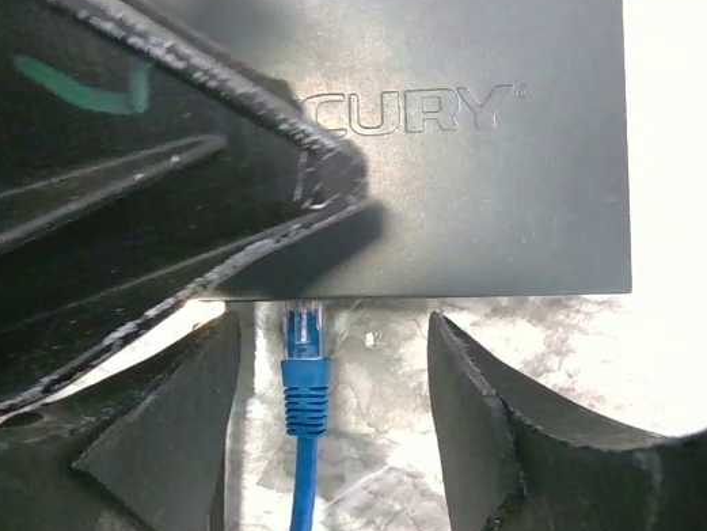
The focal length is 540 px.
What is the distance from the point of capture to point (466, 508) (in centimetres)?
9.6

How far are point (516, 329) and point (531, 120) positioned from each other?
0.206 feet

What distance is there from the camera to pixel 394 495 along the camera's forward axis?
16.7cm

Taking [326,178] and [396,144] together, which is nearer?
[326,178]

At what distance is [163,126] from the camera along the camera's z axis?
0.263 feet

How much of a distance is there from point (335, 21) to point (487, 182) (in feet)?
0.197

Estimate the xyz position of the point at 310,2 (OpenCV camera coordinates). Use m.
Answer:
(-0.012, -0.072, 0.144)

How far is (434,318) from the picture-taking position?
0.139 metres

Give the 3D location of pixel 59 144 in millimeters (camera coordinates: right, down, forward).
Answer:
(-41, -17, 74)

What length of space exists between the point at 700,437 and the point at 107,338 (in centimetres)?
7.8

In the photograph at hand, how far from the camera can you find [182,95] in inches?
3.09

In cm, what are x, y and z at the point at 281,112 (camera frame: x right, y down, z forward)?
(-1.2, -2.5, 8.8)

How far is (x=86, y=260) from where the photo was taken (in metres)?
0.085

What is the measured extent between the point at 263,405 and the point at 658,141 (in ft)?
0.482

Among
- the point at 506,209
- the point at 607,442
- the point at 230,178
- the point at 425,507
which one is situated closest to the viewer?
the point at 607,442

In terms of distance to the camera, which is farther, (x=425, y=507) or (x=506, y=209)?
(x=425, y=507)

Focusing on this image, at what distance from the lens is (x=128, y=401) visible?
8.5 centimetres

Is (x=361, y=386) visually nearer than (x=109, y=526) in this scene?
No

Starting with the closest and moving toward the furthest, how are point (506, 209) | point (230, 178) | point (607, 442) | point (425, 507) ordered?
1. point (607, 442)
2. point (230, 178)
3. point (506, 209)
4. point (425, 507)

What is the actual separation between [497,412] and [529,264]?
6.8 centimetres

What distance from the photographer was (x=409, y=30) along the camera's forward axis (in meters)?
0.142

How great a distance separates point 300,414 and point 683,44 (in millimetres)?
159

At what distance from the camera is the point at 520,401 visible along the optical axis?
0.284 ft
